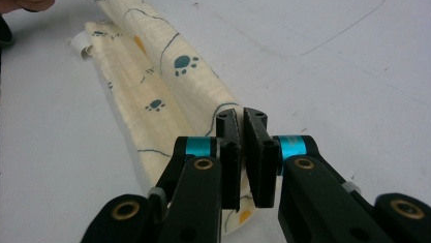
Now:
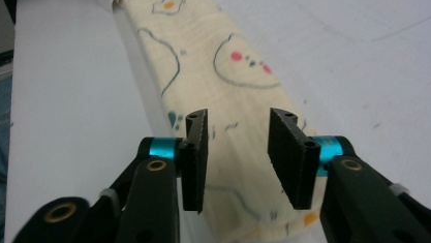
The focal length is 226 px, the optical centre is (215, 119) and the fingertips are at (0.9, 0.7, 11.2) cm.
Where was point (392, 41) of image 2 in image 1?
[317, 54]
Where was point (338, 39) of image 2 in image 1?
[273, 58]
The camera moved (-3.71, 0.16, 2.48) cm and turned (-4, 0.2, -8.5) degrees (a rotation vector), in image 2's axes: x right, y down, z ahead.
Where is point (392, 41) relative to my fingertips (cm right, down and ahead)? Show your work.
Same point in image 1: (317, 54)
Lens distortion: small
Without the rotation = (317, 54) rotated by (4, -0.2, 8.5) degrees = (328, 53)
Parallax in x = 328 - 392 = -64 px
Pixels from centre = 328 - 215 = 113 px
Depth = (focal length * move right - pixels from centre * move ahead) / parallax = (226 * (-3.71) - 113 * 2.48) / (-64) = (-838.46 - 280.24) / (-64) = -1118.7 / (-64) = 17.5 cm
Right of the camera: about 13.9 cm
Down from the camera: about -6.1 cm
From the fingertips = (right, down, depth) - fingertips = (13.9, -6.1, 17.5) - (0.9, 0.7, 11.2) = (13.0, -6.8, 6.3) cm
Between the fingers? no
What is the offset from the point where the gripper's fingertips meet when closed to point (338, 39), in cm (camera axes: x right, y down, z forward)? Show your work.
Same point in image 1: (273, 58)
Lens distortion: small
Without the rotation = (273, 58) rotated by (4, -0.2, 8.5) degrees = (283, 50)
Parallax in x = 283 - 338 = -55 px
Pixels from centre = 283 - 215 = 68 px
Depth = (focal length * move right - pixels from centre * move ahead) / parallax = (226 * (-3.71) - 68 * 2.48) / (-55) = (-838.46 - 168.64) / (-55) = -1007.1 / (-55) = 18.3 cm
Right of the camera = (x - centre x) * depth / focal length = (338 - 215) * 18.3 / 226 = 10.0 cm
Down from the camera = (y - centre y) * depth / focal length = (39 - 119) * 18.3 / 226 = -6.5 cm
From the fingertips = (right, down, depth) - fingertips = (10.0, -6.5, 18.3) - (0.9, 0.7, 11.2) = (9.1, -7.2, 7.1) cm
Between the fingers? no
